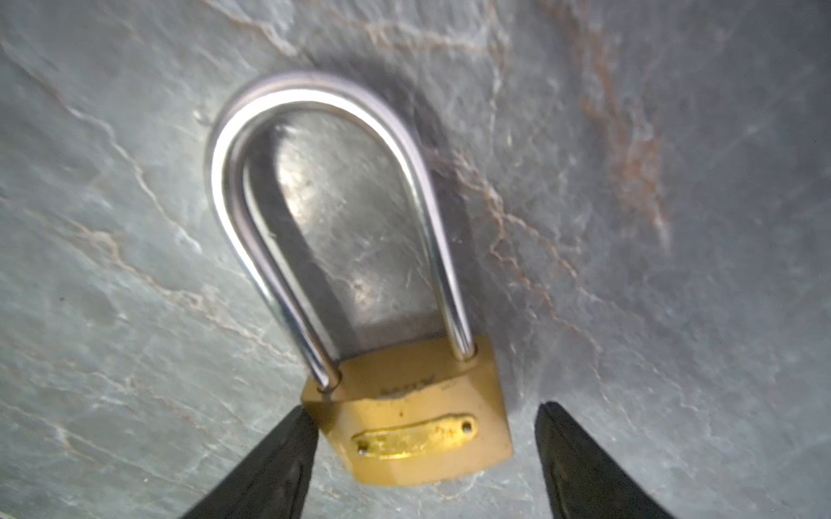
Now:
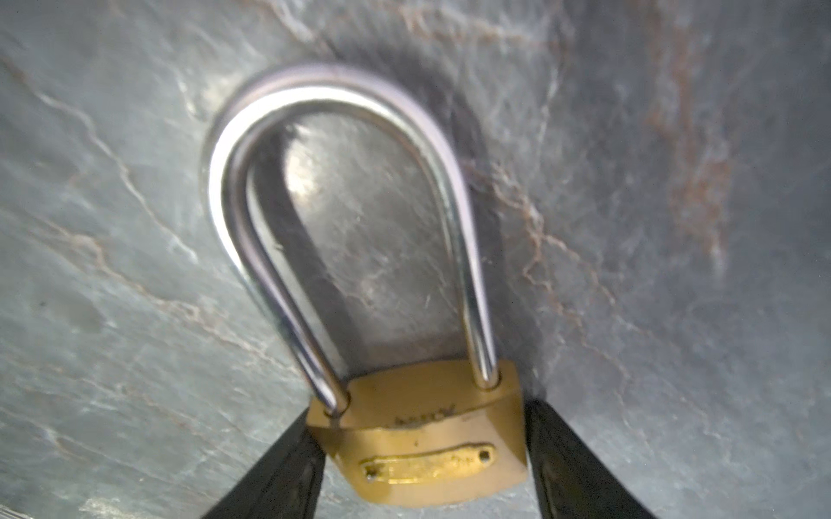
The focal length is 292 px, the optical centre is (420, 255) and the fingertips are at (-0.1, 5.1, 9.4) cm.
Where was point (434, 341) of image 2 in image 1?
[417, 321]
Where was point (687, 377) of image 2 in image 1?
[655, 347]
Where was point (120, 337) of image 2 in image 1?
[130, 328]
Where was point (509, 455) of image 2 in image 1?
[491, 427]
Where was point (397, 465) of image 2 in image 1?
[386, 438]
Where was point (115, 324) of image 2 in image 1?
[127, 316]
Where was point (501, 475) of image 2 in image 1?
[486, 449]
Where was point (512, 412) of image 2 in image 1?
[489, 381]
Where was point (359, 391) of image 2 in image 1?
[349, 369]
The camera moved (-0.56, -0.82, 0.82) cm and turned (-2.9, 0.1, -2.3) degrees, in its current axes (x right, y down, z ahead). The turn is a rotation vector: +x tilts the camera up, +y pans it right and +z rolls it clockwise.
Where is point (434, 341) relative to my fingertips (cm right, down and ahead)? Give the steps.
Match in image 1: (417, 321)
Lens distortion: small
With the camera's turn undone = (417, 321) rotated by (2.9, -0.1, 2.3) degrees = (414, 305)
Disparity in y = 305 − 341 = -36 px
Pixels from centre = 305 − 255 = 50 px
Depth = (focal length × move down − pixels from centre × move ahead) / disparity = (292 × (-0.82) − 50 × 0.82) / (-36) = (-239.44 − 41) / (-36) = -280.44 / (-36) = 7.8 cm
Right of the camera ≈ 0.4 cm
Down from the camera ≈ 2.1 cm
From the fingertips = (right, down, depth) − fingertips = (0.4, 2.1, 7.8) − (-0.1, 5.1, 9.4) = (0.5, -3.0, -1.6) cm
Between the fingers? no
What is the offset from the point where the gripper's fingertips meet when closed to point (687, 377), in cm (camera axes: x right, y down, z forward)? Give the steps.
Match in image 1: (655, 347)
Lens distortion: small
With the camera's turn undone = (655, 347) rotated by (2.9, -0.1, 2.3) degrees = (647, 340)
Disparity in x = 647 − 687 = -40 px
Pixels from centre = 647 − 420 = 227 px
Depth = (focal length × move right − pixels from centre × move ahead) / disparity = (292 × (-0.56) − 227 × 0.82) / (-40) = (-163.52 − 186.14) / (-40) = -349.66 / (-40) = 8.7 cm
Right of the camera ≈ 8.0 cm
Down from the camera ≈ 3.4 cm
From the fingertips = (right, down, depth) − fingertips = (8.0, 3.4, 8.7) − (-0.1, 5.1, 9.4) = (8.1, -1.7, -0.7) cm
Between the fingers? no
